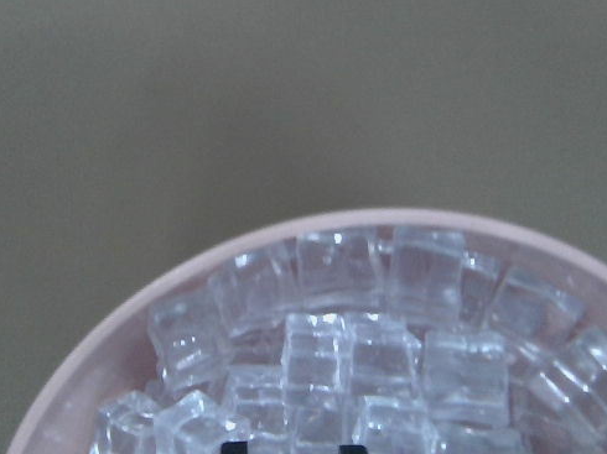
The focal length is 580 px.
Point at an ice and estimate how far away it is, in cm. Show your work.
Location: (254, 287)
Edge pixels: (244, 254), (264, 327)
Apparent span = sqrt((264 - 244)**2 + (327 - 254)**2) = 76 px
Actual span ~ 2.9 cm
Distance = focal length * actual span / apparent span = 580 * 2.9 / 76 = 22.1 cm
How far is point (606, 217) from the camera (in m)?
0.234
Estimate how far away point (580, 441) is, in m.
0.190
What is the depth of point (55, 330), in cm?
23.2
